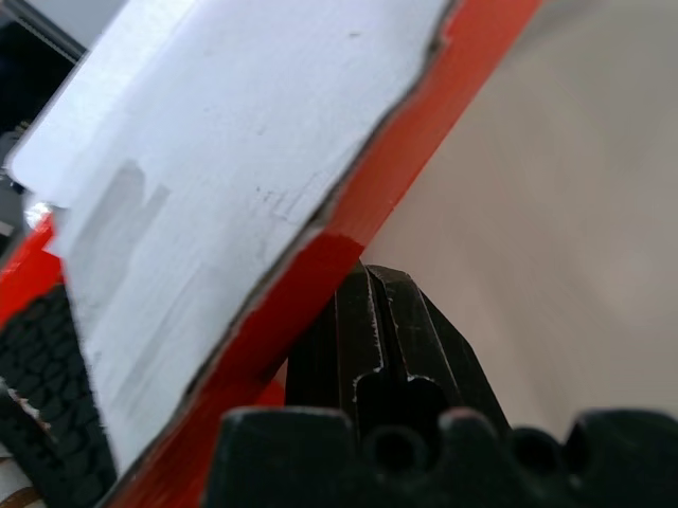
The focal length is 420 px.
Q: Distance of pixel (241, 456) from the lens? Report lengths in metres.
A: 0.052 metres
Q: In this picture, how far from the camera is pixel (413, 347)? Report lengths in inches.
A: 2.6 inches
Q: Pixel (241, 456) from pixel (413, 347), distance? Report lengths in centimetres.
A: 2.9 centimetres
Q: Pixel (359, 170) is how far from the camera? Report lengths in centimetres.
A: 6.4 centimetres
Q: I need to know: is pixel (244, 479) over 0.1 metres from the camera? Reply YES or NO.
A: NO
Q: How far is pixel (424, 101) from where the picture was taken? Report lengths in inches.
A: 2.6 inches
